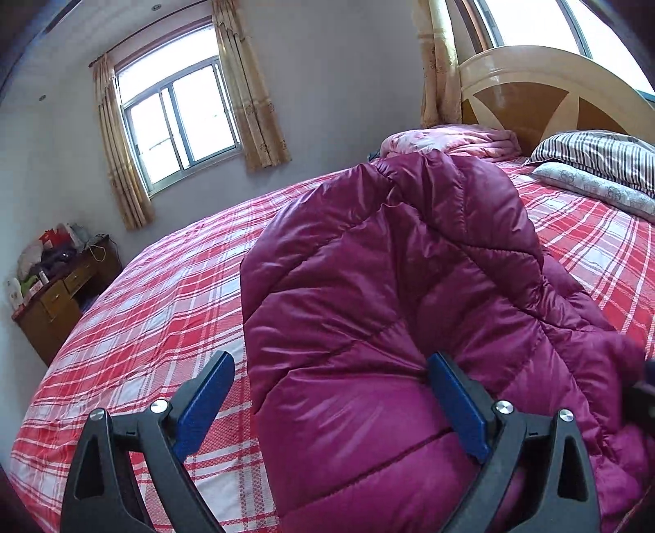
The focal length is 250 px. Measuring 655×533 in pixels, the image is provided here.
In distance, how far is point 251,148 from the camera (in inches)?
67.36

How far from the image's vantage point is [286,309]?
0.421ft

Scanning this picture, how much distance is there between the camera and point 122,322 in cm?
41.0

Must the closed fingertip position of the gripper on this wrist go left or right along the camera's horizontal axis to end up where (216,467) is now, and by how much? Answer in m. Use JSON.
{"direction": "left", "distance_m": 0.090}

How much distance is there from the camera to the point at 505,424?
2.16 inches

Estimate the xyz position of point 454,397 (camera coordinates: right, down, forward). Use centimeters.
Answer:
(4.7, 4.4, 8.0)

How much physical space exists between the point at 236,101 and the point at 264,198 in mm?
1150

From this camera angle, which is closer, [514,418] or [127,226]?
[514,418]

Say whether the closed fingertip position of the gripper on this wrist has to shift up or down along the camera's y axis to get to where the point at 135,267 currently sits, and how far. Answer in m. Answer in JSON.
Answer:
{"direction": "up", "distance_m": 0.100}

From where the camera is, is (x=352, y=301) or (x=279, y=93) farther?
(x=279, y=93)

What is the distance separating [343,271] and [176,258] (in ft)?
2.446

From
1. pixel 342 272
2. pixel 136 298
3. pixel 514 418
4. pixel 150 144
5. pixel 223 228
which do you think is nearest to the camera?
pixel 514 418

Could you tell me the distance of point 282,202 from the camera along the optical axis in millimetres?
923

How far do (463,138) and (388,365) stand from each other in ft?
3.325

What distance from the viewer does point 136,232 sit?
1.786 metres

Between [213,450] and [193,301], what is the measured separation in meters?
0.294

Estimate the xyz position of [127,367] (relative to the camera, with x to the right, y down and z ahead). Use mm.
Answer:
(-313, 131, 278)

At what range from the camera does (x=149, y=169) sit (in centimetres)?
169.4

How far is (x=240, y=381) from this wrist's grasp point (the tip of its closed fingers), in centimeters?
14.4

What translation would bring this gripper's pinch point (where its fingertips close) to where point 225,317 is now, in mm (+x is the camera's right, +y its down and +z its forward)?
(-145, 14, 199)

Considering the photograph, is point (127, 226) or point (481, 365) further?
point (127, 226)

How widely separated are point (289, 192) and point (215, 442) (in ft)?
3.491

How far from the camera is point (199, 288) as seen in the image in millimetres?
431

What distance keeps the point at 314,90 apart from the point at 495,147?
5.230ft

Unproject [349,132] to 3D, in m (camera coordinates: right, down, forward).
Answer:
(0.168, -1.278, 1.877)

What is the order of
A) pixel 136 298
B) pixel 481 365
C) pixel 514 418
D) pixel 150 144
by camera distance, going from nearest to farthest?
pixel 514 418 → pixel 481 365 → pixel 136 298 → pixel 150 144

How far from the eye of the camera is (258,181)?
1.932 metres
